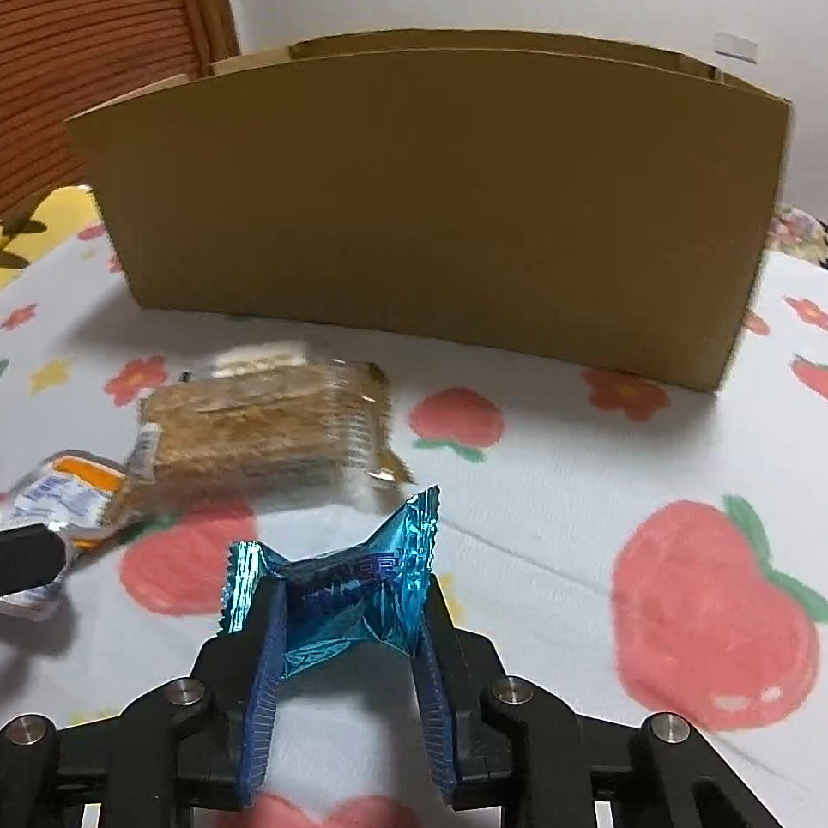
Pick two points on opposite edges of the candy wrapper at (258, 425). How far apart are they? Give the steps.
Actual size: about 8.9 cm
Opposite edges: (134, 444), (390, 407)
Size in the image = sqrt((390 - 134)^2 + (444 - 407)^2) = 259 px
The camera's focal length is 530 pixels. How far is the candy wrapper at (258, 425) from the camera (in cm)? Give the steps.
Distance from the camera = focal length * actual size / size in the image = 530 * 8.9 / 259 = 18.2 cm
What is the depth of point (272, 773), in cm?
11.4
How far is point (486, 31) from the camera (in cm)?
27.2
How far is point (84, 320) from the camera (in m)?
0.294
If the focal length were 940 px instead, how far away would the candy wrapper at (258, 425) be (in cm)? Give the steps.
Distance from the camera = focal length * actual size / size in the image = 940 * 8.9 / 259 = 32.3 cm
